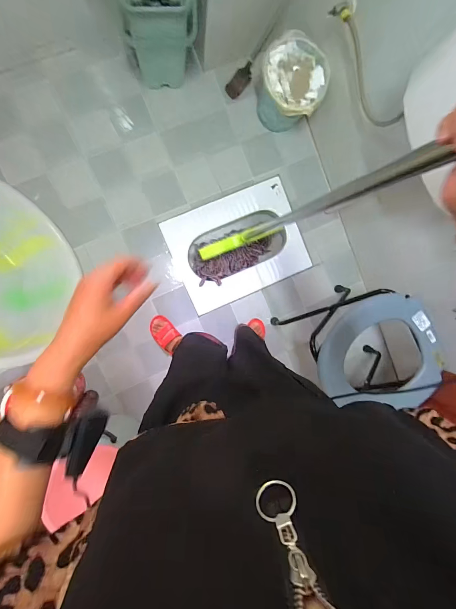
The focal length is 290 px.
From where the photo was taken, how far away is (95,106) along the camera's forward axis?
119.2cm

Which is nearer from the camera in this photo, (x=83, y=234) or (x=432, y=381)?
(x=432, y=381)

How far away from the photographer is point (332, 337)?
910 mm

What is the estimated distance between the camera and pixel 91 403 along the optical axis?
3.946 ft

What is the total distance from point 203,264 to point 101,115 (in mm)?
730

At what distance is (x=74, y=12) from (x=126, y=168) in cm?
52.0

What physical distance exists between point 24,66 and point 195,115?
2.070ft

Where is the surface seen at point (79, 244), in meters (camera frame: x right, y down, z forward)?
(-0.577, -0.233, 1.149)

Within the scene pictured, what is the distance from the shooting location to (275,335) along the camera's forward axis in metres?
1.330

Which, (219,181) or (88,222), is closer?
(88,222)

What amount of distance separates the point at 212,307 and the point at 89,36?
1096 millimetres

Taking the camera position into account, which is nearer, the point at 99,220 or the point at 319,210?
the point at 99,220

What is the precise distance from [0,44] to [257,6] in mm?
898

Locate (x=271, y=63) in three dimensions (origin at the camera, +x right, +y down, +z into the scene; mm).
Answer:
(154, -842, 1032)

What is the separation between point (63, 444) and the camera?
11.78 inches

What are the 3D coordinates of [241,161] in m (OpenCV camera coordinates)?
(0.057, -0.629, 1.295)

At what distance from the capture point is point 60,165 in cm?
107.1

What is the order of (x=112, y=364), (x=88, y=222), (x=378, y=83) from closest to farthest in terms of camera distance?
(x=378, y=83) → (x=88, y=222) → (x=112, y=364)

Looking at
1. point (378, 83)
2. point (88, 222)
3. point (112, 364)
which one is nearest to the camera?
point (378, 83)

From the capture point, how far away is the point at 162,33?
1.080 meters

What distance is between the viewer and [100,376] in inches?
49.21

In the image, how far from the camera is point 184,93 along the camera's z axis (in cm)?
121.2

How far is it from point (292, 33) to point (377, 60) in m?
0.384
